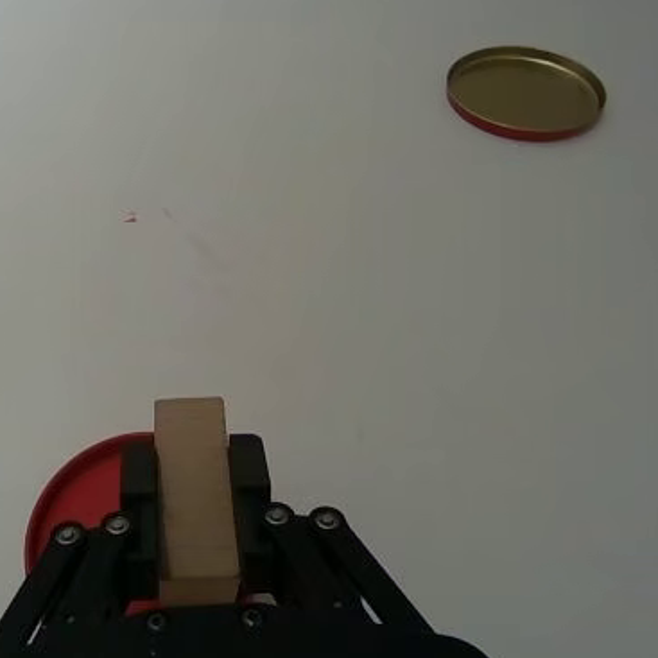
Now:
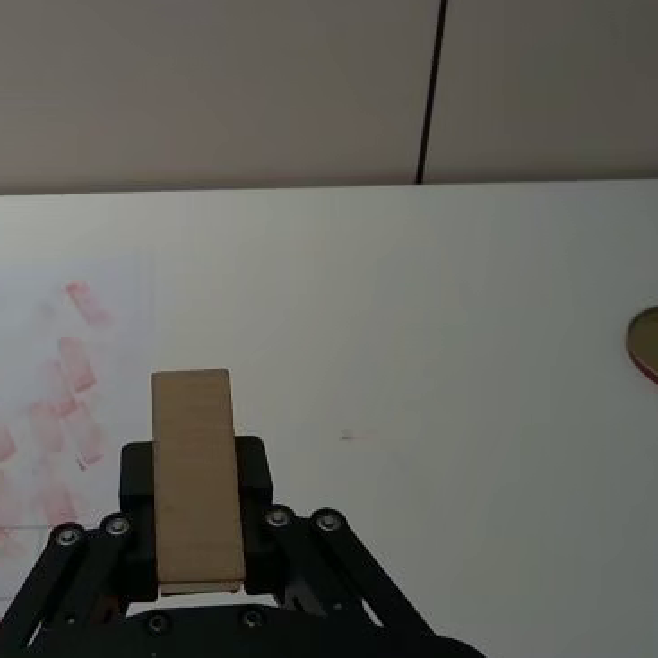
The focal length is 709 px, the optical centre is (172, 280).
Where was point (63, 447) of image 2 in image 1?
out of view
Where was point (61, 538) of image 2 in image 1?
on the gripper
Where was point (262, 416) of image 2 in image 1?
[38, 209]
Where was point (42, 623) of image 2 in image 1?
on the gripper
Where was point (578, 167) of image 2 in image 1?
out of view
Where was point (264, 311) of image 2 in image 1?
[47, 101]
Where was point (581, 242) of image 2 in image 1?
[405, 2]
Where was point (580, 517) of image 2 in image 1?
[395, 267]
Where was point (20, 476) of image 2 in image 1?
out of view
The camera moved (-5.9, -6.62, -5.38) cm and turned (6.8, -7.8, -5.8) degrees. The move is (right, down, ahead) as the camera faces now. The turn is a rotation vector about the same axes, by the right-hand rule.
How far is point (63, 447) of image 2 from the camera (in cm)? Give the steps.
Match in image 1: out of view, so can't triangulate
Estimated depth ≈ 35.2 cm
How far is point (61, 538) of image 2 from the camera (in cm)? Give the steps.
Match in image 1: it moves with the camera, so can't triangulate
Estimated depth ≈ 14.6 cm
